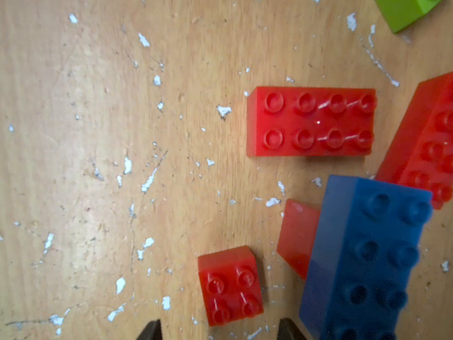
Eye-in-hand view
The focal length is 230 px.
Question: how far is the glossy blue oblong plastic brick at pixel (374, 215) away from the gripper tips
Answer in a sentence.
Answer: Measured from the fingertips, the glossy blue oblong plastic brick at pixel (374, 215) is 2.9 inches away.

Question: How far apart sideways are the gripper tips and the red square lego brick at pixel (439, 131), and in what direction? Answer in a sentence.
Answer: Measured left/right from the fingertips, the red square lego brick at pixel (439, 131) sits 4.7 inches right.

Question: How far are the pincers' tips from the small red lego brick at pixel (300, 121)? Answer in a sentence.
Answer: Distance from the claw tips to the small red lego brick at pixel (300, 121) is estimated at 3.9 inches.

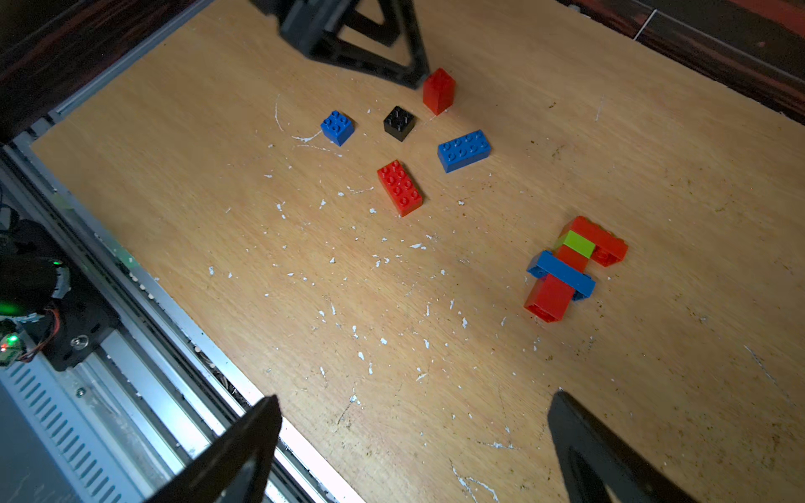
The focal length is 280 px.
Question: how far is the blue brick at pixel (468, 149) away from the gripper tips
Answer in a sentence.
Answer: Measured from the fingertips, the blue brick at pixel (468, 149) is 13.2 inches away.

